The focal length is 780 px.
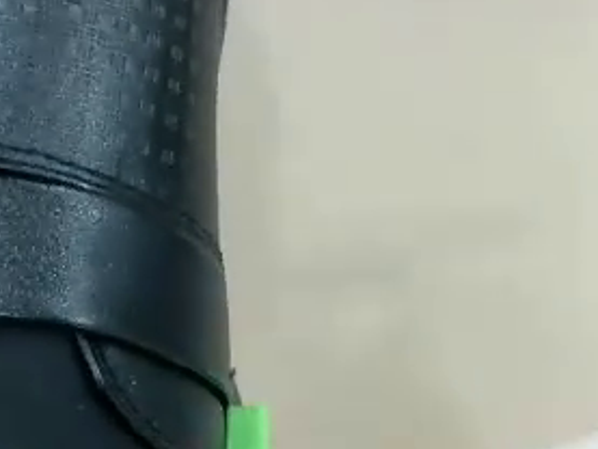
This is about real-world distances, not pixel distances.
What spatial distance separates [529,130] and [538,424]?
0.523 feet

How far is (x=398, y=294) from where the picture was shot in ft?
1.334

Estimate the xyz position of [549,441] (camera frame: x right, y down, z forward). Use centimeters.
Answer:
(13.8, 11.6, 40.3)

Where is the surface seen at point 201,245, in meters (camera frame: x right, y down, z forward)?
(-0.015, 0.003, 0.124)

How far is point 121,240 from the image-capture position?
0.108 meters

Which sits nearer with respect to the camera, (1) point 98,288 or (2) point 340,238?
(1) point 98,288

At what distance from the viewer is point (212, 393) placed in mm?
120

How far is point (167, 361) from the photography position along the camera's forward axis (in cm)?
11.0

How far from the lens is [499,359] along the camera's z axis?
0.406 metres

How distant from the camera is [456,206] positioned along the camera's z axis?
1.356 ft

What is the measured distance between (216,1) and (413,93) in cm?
29.3

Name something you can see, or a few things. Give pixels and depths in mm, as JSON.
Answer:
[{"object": "held shoe", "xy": [26, 141], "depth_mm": 104}]

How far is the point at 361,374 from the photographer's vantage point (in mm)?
401

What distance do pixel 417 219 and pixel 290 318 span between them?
85 millimetres

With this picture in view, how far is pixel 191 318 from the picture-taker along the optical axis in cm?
11.7

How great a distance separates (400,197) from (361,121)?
0.045 meters

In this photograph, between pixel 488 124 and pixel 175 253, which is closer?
pixel 175 253
